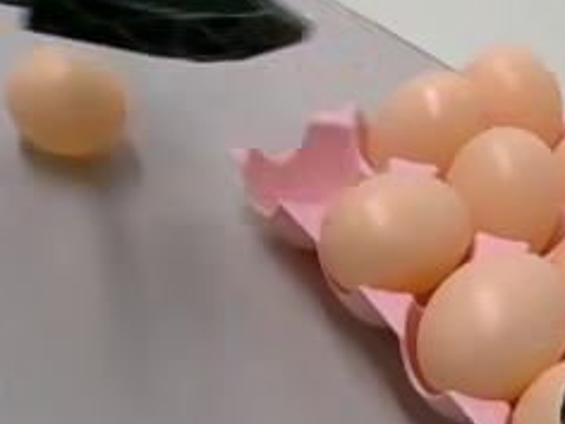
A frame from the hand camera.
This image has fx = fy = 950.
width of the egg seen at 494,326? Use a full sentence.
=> The breadth of the egg seen at 494,326 is about 49 mm.
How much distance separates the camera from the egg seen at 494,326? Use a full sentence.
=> Relative to the camera, the egg seen at 494,326 sits at a depth of 262 mm.
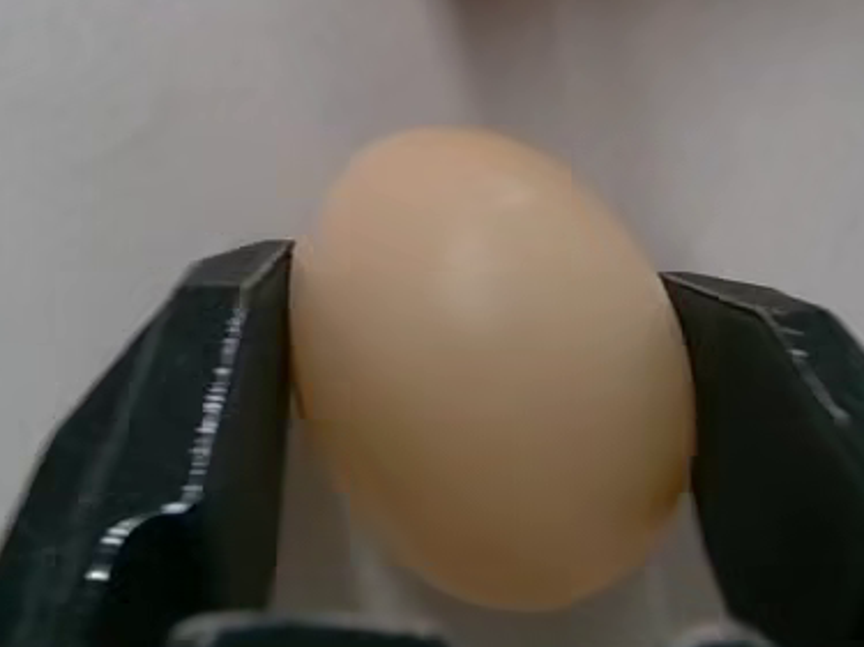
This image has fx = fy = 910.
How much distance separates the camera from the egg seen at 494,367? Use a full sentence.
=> Relative to the camera, the egg seen at 494,367 sits at a depth of 79 mm.
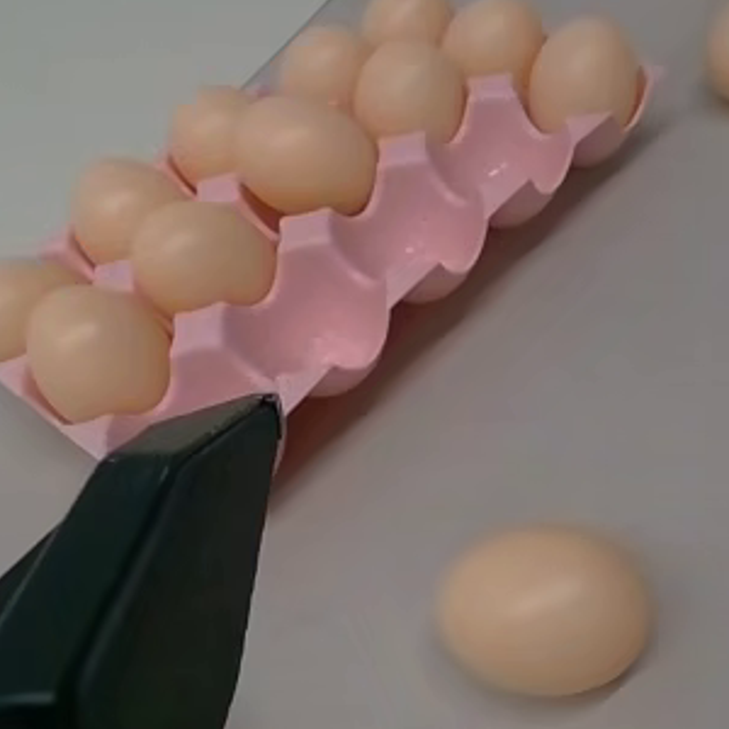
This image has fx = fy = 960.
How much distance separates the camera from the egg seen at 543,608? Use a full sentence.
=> Relative to the camera, the egg seen at 543,608 sits at a depth of 208 mm.
